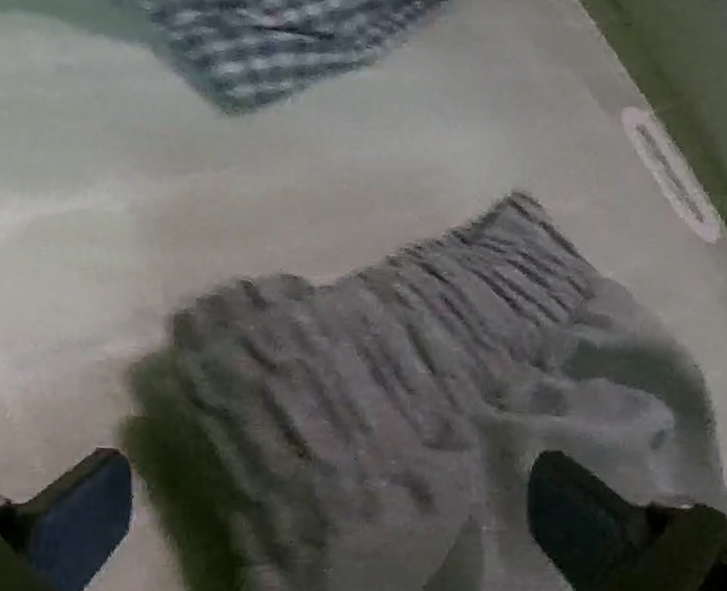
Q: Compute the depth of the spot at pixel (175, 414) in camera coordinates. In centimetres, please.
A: 17.1
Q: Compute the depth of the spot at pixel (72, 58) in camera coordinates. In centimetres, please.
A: 20.5
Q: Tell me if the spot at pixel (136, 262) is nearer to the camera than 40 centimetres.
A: yes
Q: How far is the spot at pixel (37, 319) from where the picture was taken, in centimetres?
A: 16.1
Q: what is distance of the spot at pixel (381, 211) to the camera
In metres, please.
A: 0.256
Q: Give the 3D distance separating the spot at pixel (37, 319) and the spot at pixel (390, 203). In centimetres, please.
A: 13.3
